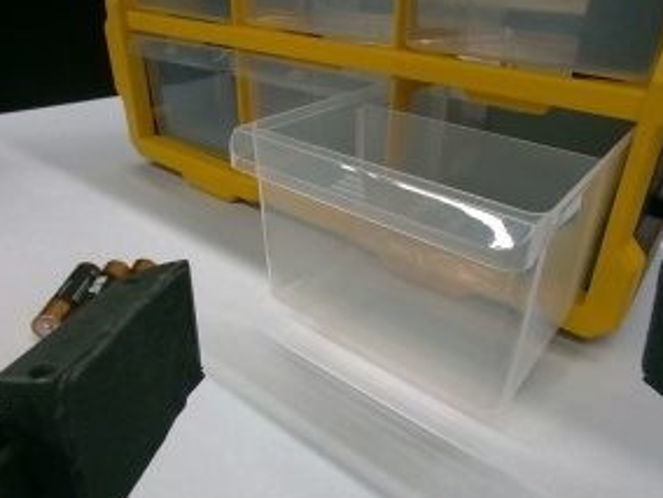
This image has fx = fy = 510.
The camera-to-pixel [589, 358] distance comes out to 22.2 centimetres.
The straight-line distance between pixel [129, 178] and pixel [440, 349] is 31.9 centimetres.
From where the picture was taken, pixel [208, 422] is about 19.6 centimetres away.
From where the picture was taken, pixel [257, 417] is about 19.7 centimetres away.
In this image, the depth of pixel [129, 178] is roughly 41.6 centimetres.
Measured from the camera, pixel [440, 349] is 18.4 centimetres away.
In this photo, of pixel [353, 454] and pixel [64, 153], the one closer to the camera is pixel [353, 454].
